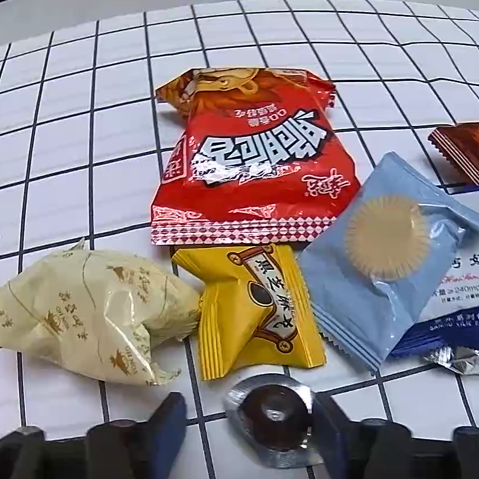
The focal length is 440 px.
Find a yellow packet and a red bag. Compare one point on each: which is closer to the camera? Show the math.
Yellow packet: pixel (253, 314), depth ≈ 15.5 cm
Red bag: pixel (253, 163), depth ≈ 18.4 cm
Depths: 15.5 < 18.4
Closer: yellow packet
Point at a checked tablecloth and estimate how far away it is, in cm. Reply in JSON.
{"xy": [69, 106], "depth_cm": 23.7}
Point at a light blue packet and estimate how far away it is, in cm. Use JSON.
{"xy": [386, 256], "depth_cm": 16.3}
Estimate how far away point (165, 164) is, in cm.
21.8
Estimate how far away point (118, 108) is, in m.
0.236
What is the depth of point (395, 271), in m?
0.162
